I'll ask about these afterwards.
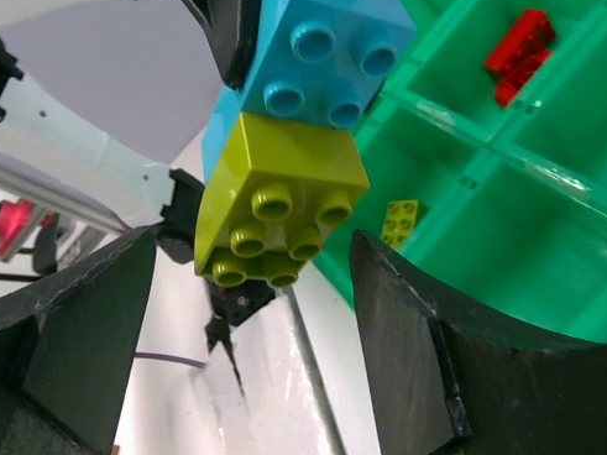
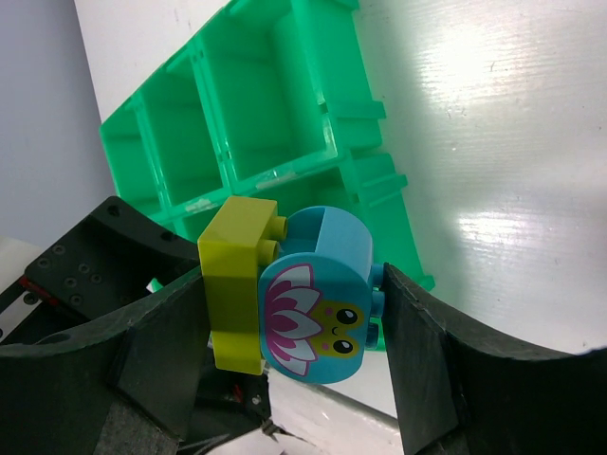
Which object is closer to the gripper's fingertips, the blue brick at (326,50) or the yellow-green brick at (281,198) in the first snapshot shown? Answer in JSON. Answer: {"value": "yellow-green brick"}
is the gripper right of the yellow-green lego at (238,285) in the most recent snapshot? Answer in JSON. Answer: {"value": true}
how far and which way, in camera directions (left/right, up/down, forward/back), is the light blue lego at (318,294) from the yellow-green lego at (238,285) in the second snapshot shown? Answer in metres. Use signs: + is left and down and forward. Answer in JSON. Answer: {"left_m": -0.027, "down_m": 0.003, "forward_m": -0.004}
